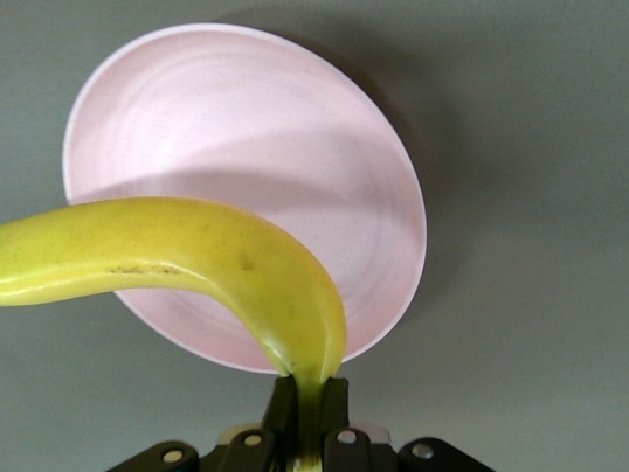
The spot at pixel (297, 73) or the spot at pixel (106, 297): which one is nearer the camera? Return JSON.
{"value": "spot at pixel (297, 73)"}
How far away from the viewer does the spot at pixel (381, 132) sit, in millimetres? Return JSON.
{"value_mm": 204}
Please report the distance between the lens and the spot at pixel (512, 283). [millimetres] Return JSON.
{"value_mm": 242}
distance camera the spot at pixel (232, 379)
[millimetres] Return JSON.
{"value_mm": 336}
